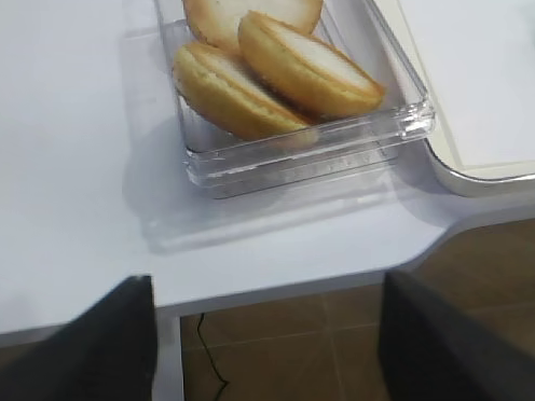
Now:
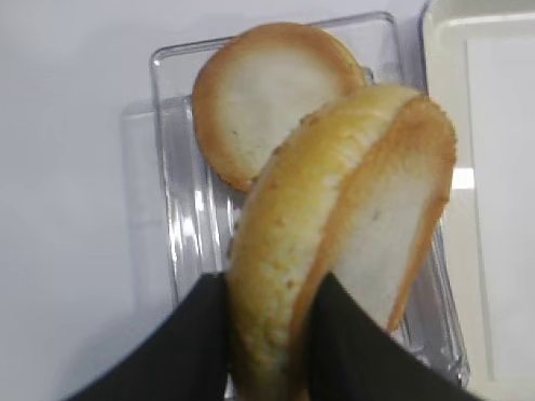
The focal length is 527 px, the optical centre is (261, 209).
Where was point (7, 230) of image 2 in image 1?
[15, 118]
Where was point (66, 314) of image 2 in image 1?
[67, 170]
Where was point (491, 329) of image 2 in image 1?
[449, 132]
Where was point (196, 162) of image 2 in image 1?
hidden
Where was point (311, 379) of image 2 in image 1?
on the gripper
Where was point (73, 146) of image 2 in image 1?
[79, 59]
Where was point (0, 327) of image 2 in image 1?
[2, 187]
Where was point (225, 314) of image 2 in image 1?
on the gripper
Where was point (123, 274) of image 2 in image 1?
[122, 136]
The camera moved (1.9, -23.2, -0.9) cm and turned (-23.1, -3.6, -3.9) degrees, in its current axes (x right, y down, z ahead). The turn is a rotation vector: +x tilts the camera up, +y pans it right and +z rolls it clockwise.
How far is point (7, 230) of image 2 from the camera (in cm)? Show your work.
Match in image 1: (15, 118)
Lens distortion: small
Corrected for the turn = (15, 118) rotated by (23.1, 3.6, 3.9) degrees = (31, -144)
Parallax in y = -144 − 230 = -374 px
Pixels from centre = -144 − 209 = -353 px
Depth = (focal length × move down − pixels from centre × move ahead) / parallax = (527 × (-23.2) − (-353) × (-0.9)) / (-374) = (-12226.4 − 317.7) / (-374) = -12544.1 / (-374) = 33.5 cm
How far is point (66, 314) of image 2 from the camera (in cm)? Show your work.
Match in image 1: (67, 170)
Lens distortion: small
Corrected for the turn = (67, 170) rotated by (23.1, 3.6, 3.9) degrees = (94, -74)
Parallax in y = -74 − 314 = -388 px
Pixels from centre = -74 − 209 = -283 px
Depth = (focal length × move down − pixels from centre × move ahead) / parallax = (527 × (-23.2) − (-283) × (-0.9)) / (-388) = (-12226.4 − 254.7) / (-388) = -12481.1 / (-388) = 32.2 cm
